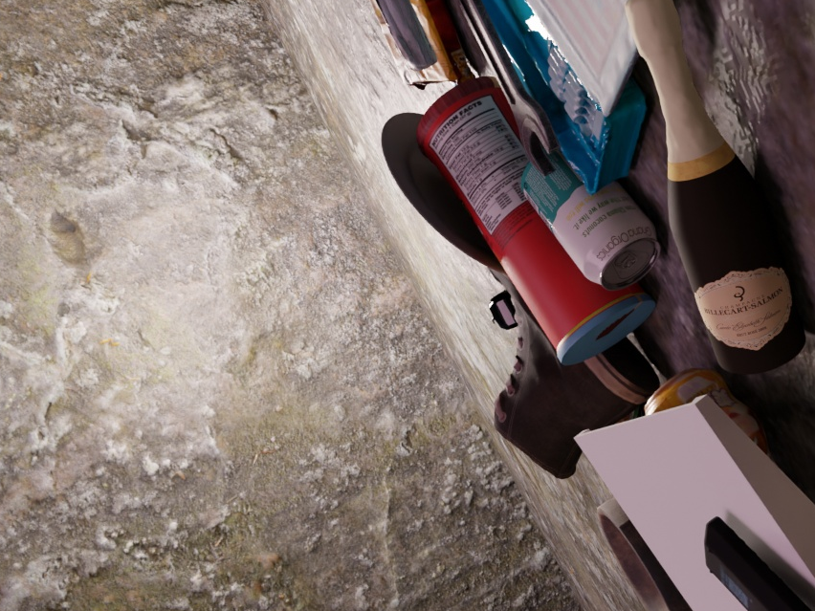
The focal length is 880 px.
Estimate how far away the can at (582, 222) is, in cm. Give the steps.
Edge pixels: (552, 156), (643, 277)
Actual size across the line of sight: about 10.0 cm
Size in pixels = sqrt((643 - 552)^2 + (277 - 156)^2) = 151 px
Distance = focal length * actual size / size in pixels = 880 * 10.0 / 151 = 58.3 cm
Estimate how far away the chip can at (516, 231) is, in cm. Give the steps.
Edge pixels: (436, 100), (614, 346)
Actual size across the line of sight: about 22.9 cm
Size in pixels = sqrt((614 - 436)^2 + (346 - 100)^2) = 304 px
Distance = focal length * actual size / size in pixels = 880 * 22.9 / 304 = 66.3 cm
